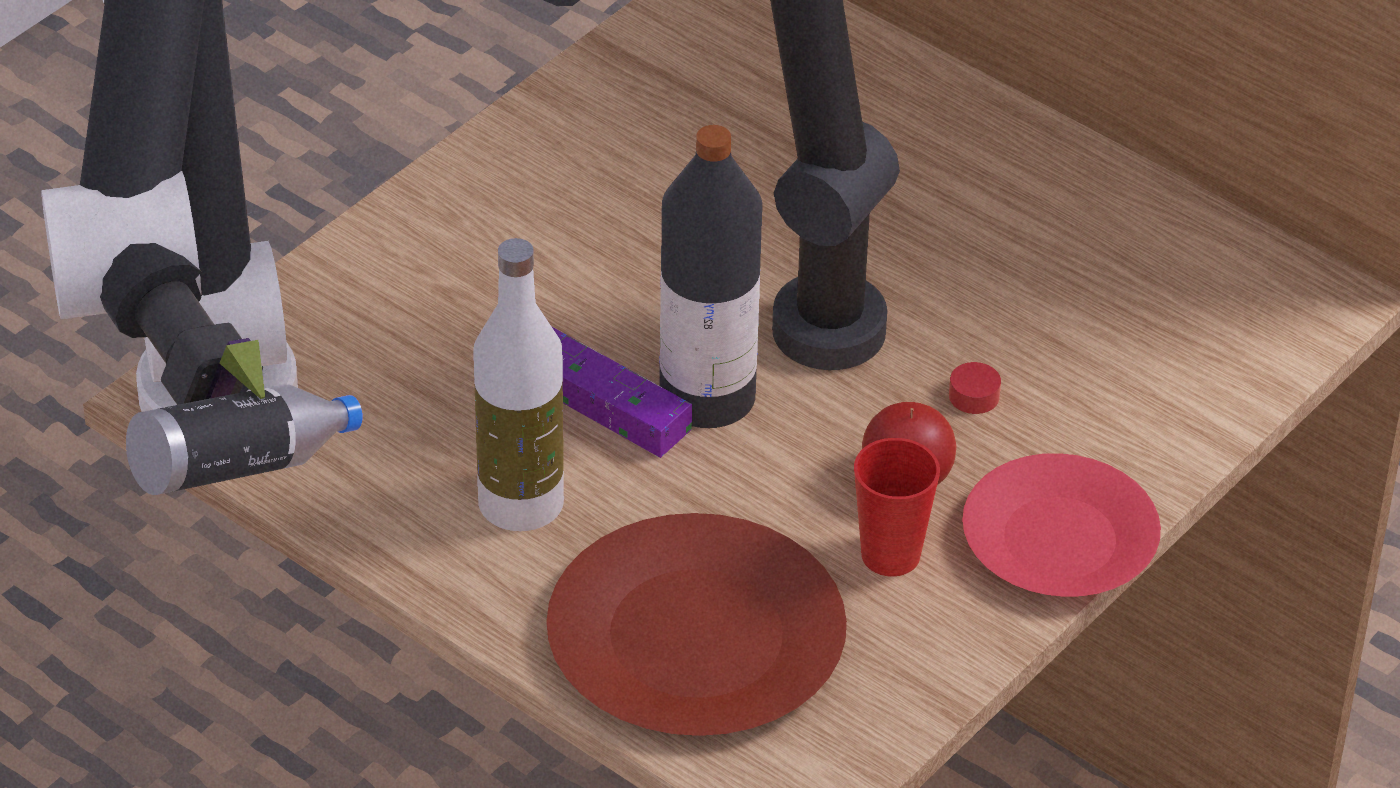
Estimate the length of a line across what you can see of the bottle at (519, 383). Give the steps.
Physical size ≈ 7.5 cm
Endpoints: (474, 385), (562, 383)
Size in the image = √((562 - 474)² + (385 - 383)²) = 88 px
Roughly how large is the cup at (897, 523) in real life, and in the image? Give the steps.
Physical size ≈ 12.1 cm
Endpoints: (897, 438), (897, 575)
Size in the image = 575 - 438 = 137 px
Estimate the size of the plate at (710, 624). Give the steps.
Physical size ≈ 25.6 cm
Endpoints: (547, 615), (845, 633)
Size in the image = √((845 - 547)² + (633 - 615)²) = 299 px
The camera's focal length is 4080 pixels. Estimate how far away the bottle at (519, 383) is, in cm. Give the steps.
Distance = focal length · physical size / size in the image = 4080 · 7.5 / 88 = 347.7 cm
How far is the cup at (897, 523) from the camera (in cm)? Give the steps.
Distance = focal length · physical size / size in the image = 4080 · 12.1 / 137 = 360.4 cm
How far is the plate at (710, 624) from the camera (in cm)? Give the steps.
Distance = focal length · physical size / size in the image = 4080 · 25.6 / 299 = 349.3 cm
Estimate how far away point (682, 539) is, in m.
3.576
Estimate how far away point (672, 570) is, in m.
3.560
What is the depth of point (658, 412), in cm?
365.7
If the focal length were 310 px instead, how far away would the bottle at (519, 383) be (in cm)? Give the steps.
Distance = focal length · physical size / size in the image = 310 · 7.5 / 88 = 26.4 cm
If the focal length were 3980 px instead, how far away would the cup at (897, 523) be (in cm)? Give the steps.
Distance = focal length · physical size / size in the image = 3980 · 12.1 / 137 = 351.5 cm
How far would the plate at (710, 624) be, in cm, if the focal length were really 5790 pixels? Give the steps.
Distance = focal length · physical size / size in the image = 5790 · 25.6 / 299 = 495.7 cm
